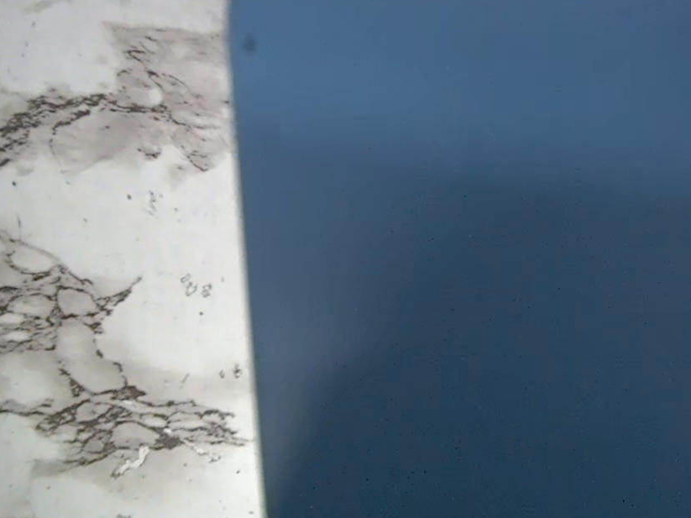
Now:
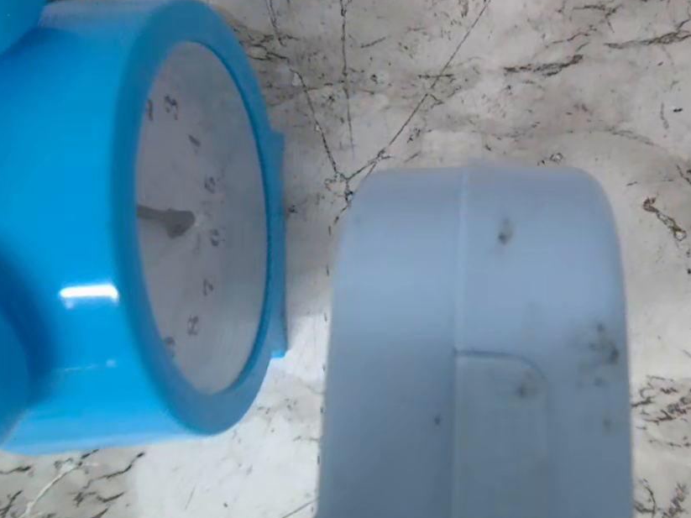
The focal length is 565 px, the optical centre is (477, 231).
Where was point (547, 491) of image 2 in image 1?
moved
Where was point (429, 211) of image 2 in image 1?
moved
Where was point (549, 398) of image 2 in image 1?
moved
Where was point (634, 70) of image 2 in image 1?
out of view
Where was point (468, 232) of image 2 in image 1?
moved
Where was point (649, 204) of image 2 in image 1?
out of view
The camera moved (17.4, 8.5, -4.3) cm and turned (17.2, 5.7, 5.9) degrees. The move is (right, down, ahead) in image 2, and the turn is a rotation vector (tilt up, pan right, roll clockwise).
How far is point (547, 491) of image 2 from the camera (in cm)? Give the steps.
Same point in image 1: it moved, so can't triangulate
Depth by eye ≈ 6.6 cm
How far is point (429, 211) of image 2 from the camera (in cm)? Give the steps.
Same point in image 1: it moved, so can't triangulate
Depth by eye ≈ 7.8 cm
